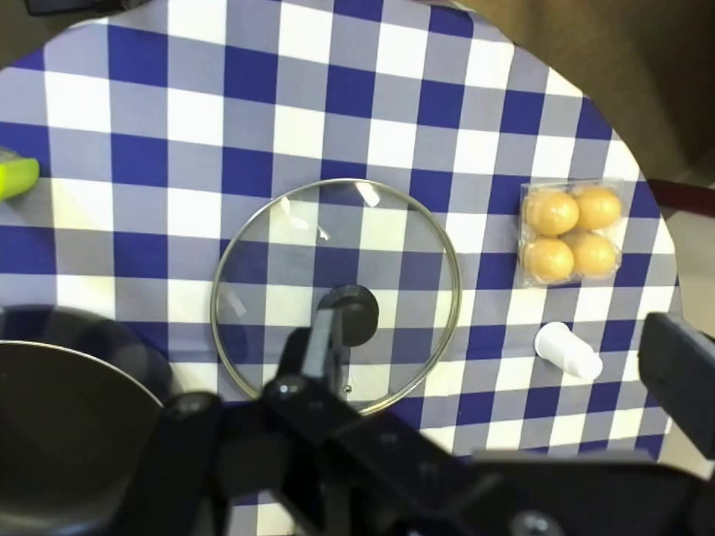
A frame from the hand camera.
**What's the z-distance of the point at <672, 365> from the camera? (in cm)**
13.9 centimetres

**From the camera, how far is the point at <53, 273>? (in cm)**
46.1 centimetres

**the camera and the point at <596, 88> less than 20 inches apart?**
no

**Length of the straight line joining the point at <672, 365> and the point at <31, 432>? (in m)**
0.526 metres

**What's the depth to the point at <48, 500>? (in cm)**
51.5 centimetres

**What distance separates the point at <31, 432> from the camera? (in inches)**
19.5 inches

